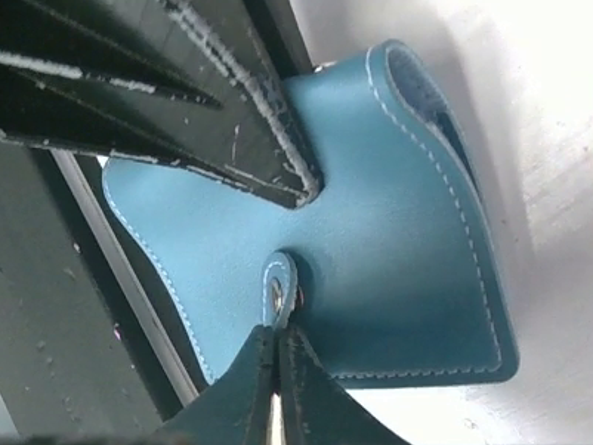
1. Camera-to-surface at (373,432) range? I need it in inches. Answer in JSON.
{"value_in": 3.1}
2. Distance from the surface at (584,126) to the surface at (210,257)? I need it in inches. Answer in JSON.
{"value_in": 3.8}
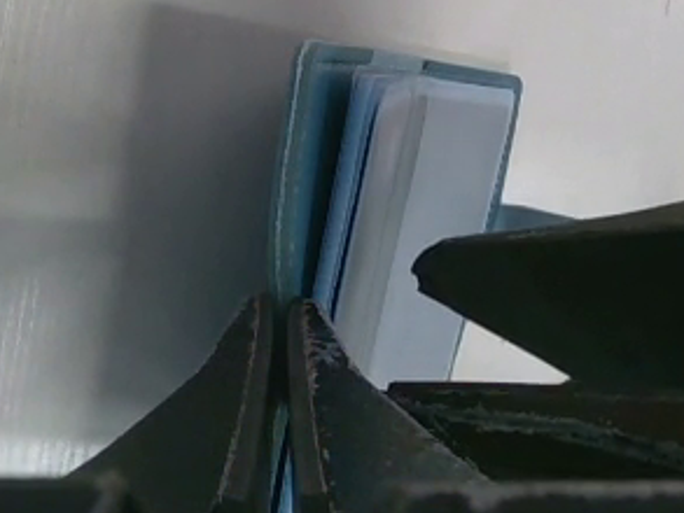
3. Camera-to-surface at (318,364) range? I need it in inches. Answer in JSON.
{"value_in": 4.4}
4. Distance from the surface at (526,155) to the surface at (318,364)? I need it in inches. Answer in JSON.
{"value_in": 8.0}
